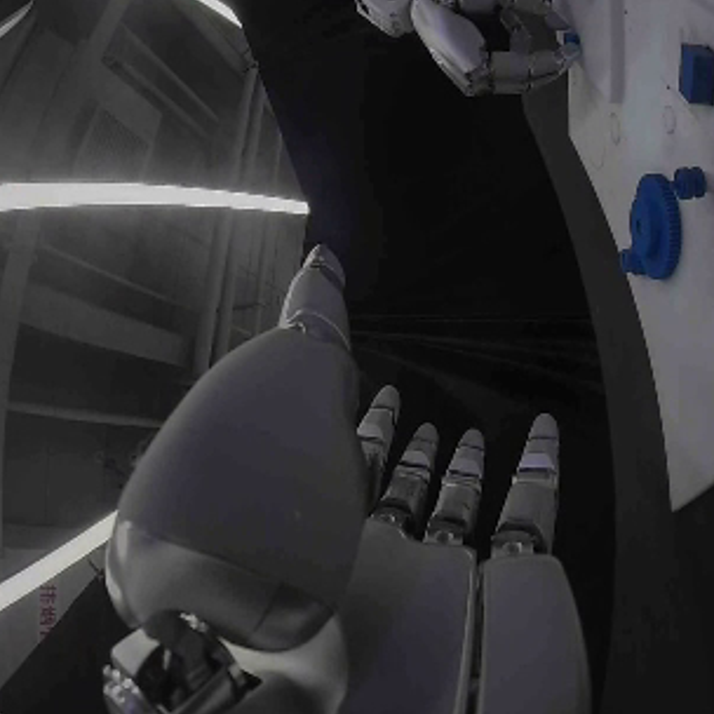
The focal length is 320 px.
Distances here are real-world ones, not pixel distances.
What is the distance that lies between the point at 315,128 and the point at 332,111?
0.402ft

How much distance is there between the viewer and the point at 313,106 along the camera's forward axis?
1222 millimetres

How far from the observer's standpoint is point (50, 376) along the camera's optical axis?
147.1 centimetres

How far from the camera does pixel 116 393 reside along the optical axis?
1.901m

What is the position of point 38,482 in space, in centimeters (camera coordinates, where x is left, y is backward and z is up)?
(220.8, -146.3, -79.2)

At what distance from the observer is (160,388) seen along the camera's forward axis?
2208mm

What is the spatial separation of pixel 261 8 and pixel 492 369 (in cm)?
148.3

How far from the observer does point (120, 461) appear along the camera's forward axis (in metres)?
2.027

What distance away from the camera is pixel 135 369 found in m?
2.006

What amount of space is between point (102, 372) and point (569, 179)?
2557 mm

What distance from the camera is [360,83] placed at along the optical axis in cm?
105.3

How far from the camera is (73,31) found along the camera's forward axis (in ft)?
3.762

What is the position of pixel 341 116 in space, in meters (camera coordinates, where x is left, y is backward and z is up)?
(0.043, -1.179, 0.804)

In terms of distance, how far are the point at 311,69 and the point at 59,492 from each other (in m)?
2.782

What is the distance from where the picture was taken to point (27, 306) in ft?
3.639

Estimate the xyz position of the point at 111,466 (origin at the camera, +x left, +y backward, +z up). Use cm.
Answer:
(187.1, -194.8, -73.0)
